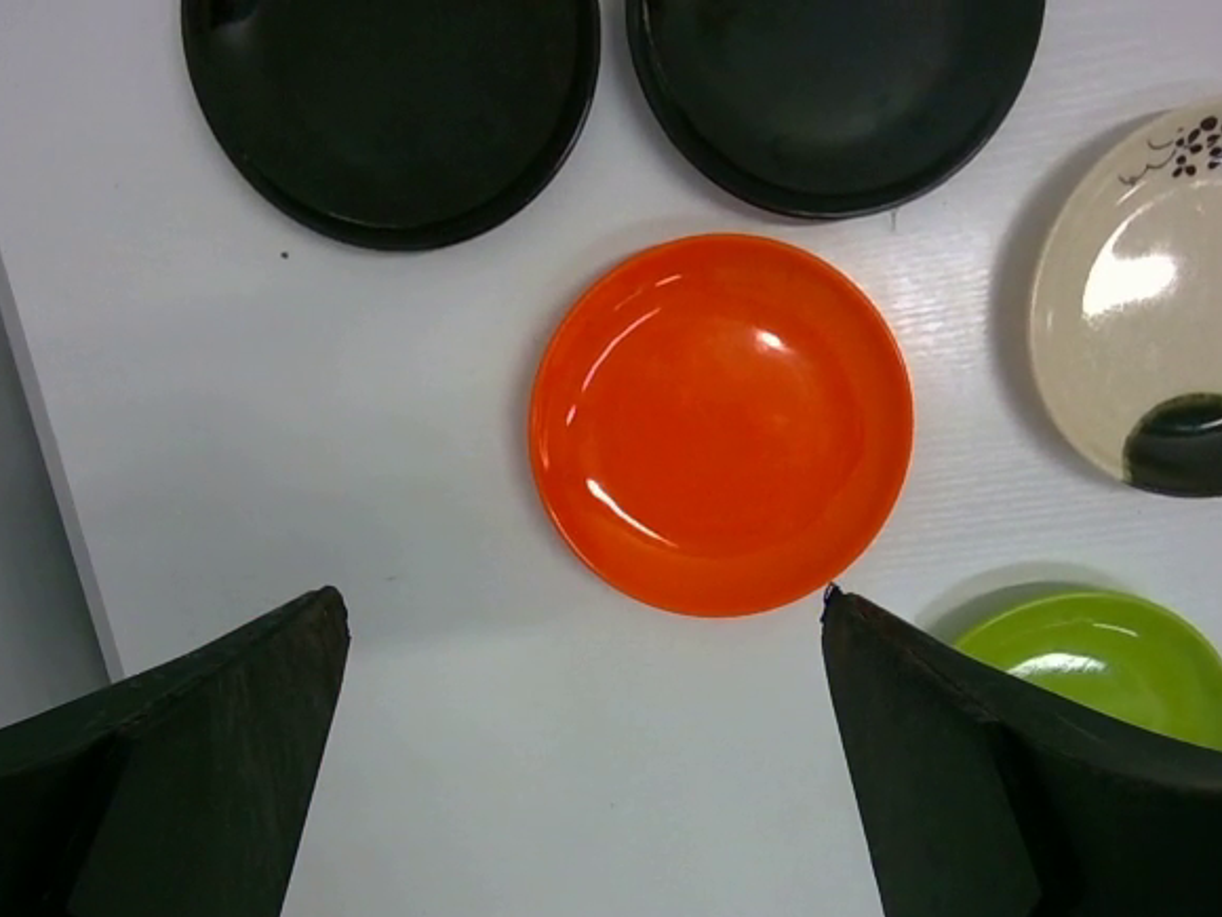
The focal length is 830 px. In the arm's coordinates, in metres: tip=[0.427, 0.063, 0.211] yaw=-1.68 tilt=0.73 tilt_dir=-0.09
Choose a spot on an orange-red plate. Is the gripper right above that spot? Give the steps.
Orange-red plate: at (721, 399)
Where the gripper would land: (609, 487)
Gap right in the image ≈ 0.046 m
Gap up in the image ≈ 0.035 m
Image right, in the arm's axes = (cos(yaw), sin(yaw)) = (cos(-1.68), sin(-1.68)) = (-0.109, -0.994)
Image up, in the arm's axes = (-sin(yaw), cos(yaw)) = (0.994, -0.109)
Move = gap right × image right + gap up × image up = 0.046 × (-0.109, -0.994) + 0.035 × (0.994, -0.109) = (0.030, -0.050) m
Goal = tip + move = (0.427, 0.063) + (0.030, -0.050) = (0.457, 0.013) m
Length of the move = √(0.030² + (-0.050)²) = 0.058 m
Lined up (within 0.02 m)? 0.058 ≥ 0.02, so no
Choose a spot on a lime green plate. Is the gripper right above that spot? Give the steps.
Lime green plate: at (1119, 654)
Where the gripper would land: (609, 487)
Gap right in the image ≈ 0.220 m
Gap up in the image ≈ -0.077 m
Image right, in the arm's axes = (cos(yaw), sin(yaw)) = (cos(-1.68), sin(-1.68)) = (-0.109, -0.994)
Image up, in the arm's axes = (-sin(yaw), cos(yaw)) = (0.994, -0.109)
Move = gap right × image right + gap up × image up = 0.220 × (-0.109, -0.994) + (-0.077) × (0.994, -0.109) = (-0.101, -0.210) m
Goal = tip + move = (0.427, 0.063) + (-0.101, -0.210) = (0.326, -0.147) m
Length of the move = √((-0.101)² + (-0.210)²) = 0.233 m
Lined up (within 0.02 m)? 0.233 ≥ 0.02, so no
